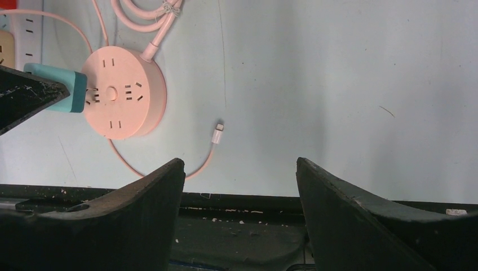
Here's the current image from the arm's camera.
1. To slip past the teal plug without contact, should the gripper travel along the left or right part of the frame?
Right.
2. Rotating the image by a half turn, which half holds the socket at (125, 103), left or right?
Right.
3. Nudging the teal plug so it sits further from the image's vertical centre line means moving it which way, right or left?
Left.
